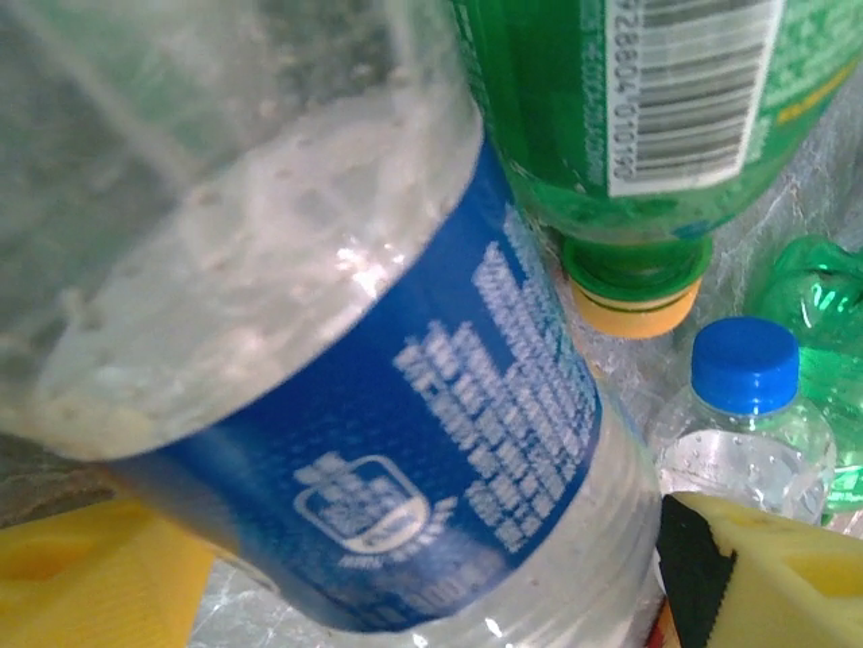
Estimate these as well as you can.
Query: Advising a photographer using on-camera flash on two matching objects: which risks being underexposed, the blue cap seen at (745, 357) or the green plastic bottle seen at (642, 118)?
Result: The blue cap.
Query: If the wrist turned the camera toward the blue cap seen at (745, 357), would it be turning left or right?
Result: Right.
